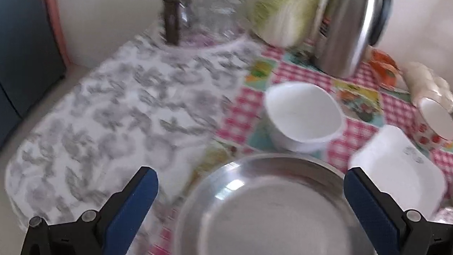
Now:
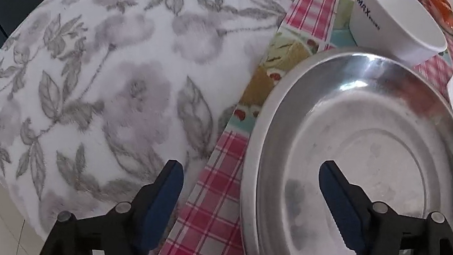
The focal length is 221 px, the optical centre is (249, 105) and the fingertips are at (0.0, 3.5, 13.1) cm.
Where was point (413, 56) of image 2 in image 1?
[306, 149]
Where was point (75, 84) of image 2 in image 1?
[90, 178]
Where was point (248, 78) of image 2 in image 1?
[187, 178]
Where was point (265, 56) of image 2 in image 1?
[199, 163]
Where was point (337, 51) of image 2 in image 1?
[241, 156]
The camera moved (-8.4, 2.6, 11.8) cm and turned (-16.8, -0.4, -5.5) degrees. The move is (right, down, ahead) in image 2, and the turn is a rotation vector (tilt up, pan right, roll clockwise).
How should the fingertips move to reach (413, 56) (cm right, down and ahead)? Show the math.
Match in image 1: (306, 149)
Lens distortion: too large to triangulate
Depth ≈ 16.3 cm
Right of the camera ≈ 15.5 cm
Down from the camera ≈ -4.6 cm
From the fingertips = (right, down, depth) − fingertips = (15.5, -4.6, 16.3) − (0.0, 3.5, 13.1) = (15.5, -8.1, 3.2) cm
Between the fingers? no
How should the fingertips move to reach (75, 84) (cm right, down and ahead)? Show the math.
Match in image 1: (90, 178)
Lens distortion: too large to triangulate
Depth ≈ 14.3 cm
Right of the camera ≈ -14.8 cm
Down from the camera ≈ -1.8 cm
From the fingertips = (right, down, depth) − fingertips = (-14.8, -1.8, 14.3) − (0.0, 3.5, 13.1) = (-14.8, -5.3, 1.2) cm
Between the fingers? no
